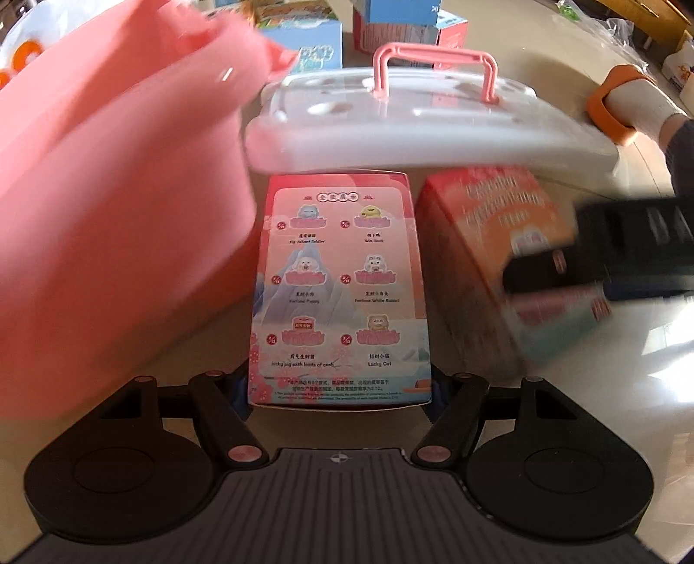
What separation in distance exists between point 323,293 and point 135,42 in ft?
0.69

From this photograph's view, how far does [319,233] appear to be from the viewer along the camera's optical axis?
0.430 feet

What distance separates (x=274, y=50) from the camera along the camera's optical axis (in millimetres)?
111

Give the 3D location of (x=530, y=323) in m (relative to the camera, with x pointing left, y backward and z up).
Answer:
(-0.081, -0.120, -0.018)

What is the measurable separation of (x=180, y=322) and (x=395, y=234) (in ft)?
0.42

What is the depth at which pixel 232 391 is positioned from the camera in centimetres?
10.1

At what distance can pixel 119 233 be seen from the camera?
0.08m

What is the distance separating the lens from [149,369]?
18.8cm

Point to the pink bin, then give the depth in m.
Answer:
[113,195], 0.067 m

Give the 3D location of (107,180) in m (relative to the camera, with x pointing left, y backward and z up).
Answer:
(0.056, -0.060, 0.025)

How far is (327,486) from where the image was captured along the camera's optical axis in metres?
0.05

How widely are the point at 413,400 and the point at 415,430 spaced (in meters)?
0.08

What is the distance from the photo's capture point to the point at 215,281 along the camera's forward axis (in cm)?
15.8

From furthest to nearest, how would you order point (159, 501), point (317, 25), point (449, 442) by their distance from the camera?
point (317, 25) > point (449, 442) > point (159, 501)

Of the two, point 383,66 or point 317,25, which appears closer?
point 383,66

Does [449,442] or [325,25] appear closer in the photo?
[449,442]

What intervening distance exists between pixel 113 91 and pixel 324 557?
0.27 metres

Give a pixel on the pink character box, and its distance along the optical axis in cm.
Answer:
[341, 286], 12.2 cm

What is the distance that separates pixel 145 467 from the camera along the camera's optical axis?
0.160 ft
